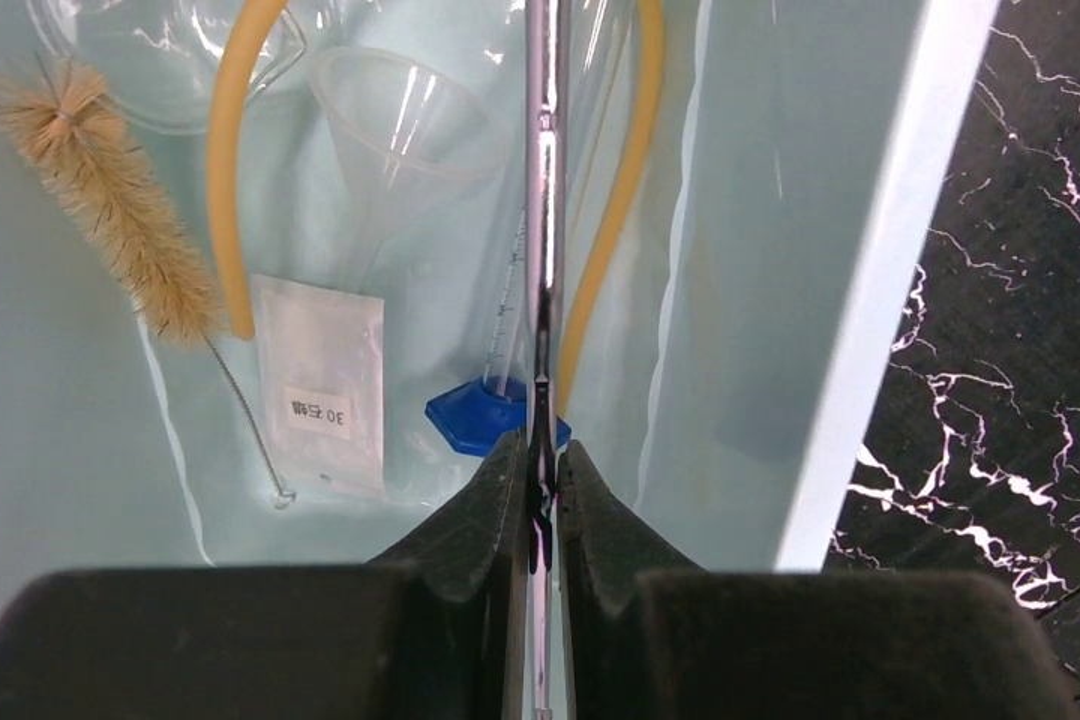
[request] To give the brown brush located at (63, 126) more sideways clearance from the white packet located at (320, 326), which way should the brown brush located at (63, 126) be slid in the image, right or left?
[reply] left
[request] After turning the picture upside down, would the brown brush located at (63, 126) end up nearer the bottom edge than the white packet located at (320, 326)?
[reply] yes
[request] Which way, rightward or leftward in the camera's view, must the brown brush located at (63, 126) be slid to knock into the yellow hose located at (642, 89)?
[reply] rightward
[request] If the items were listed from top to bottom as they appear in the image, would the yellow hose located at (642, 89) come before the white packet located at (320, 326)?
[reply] yes
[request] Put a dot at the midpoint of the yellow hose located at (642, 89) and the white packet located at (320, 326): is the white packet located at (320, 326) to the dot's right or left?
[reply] left
